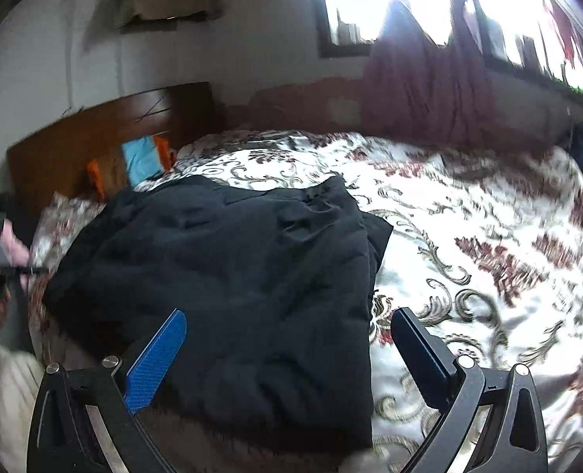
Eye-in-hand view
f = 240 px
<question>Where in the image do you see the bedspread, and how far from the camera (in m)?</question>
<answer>x=481, y=250, 0.264 m</answer>
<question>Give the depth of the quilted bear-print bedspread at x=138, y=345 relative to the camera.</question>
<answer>I don't see the quilted bear-print bedspread anywhere in the frame.</answer>
